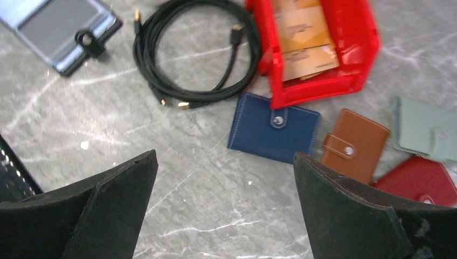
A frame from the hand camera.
For the brown wallet to end up at the card holder at pixel (271,133), does it shift right or left? Answer in JSON.

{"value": "left"}

With the card holder at pixel (271,133) as the reference, is the red bin at pixel (350,18) to its left or right in the image? Answer in JSON.

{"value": "right"}

In the wrist camera image, which vertical direction is the card holder at pixel (271,133) from the red bin at pixel (350,18)? Reply with down or up. Answer in JSON.

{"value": "down"}

quick one: in the image, would the red bin at pixel (350,18) go down or up to get to the brown wallet? Answer in JSON.

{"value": "down"}

Would the gripper fingertips overshoot the card holder at pixel (271,133) given a forward move of 23 centimetres? Answer in JSON.

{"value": true}

